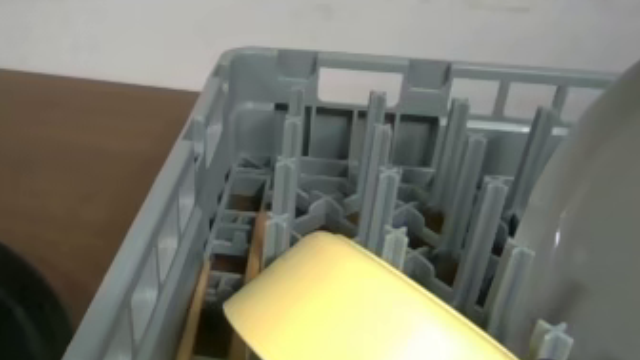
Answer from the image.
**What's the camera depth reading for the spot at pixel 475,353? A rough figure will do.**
Approximately 21 centimeters.

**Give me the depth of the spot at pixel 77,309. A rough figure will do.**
Approximately 35 centimeters.

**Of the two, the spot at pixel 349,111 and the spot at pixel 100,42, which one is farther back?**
The spot at pixel 100,42.

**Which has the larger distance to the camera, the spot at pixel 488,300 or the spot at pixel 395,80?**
The spot at pixel 395,80.

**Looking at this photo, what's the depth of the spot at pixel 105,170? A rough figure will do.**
Approximately 49 centimeters.

